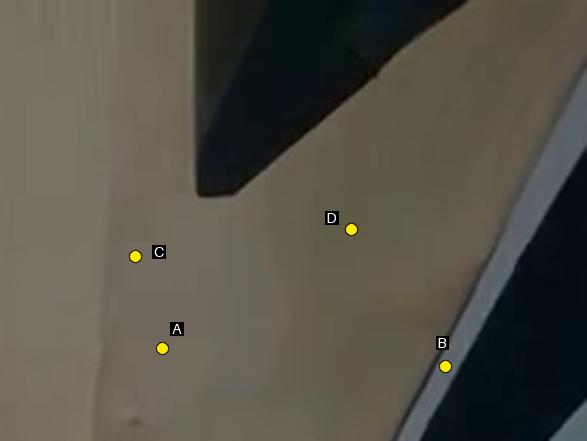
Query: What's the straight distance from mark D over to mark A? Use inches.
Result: 3.1 inches
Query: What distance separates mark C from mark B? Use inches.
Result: 4.4 inches
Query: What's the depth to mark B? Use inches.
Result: 13.2 inches
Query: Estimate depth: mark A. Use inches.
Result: 13.0 inches
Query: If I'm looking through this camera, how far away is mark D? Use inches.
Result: 11.9 inches
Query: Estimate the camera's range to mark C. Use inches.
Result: 11.6 inches
